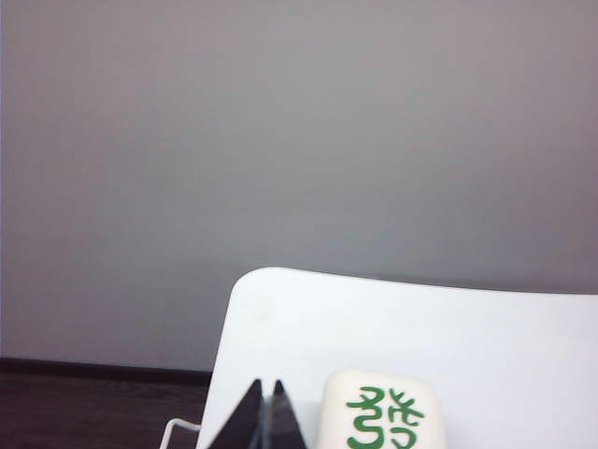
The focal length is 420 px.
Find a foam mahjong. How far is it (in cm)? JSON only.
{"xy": [383, 416], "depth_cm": 27.7}
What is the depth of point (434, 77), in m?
0.687
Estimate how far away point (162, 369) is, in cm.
107.4
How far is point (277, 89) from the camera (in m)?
0.702
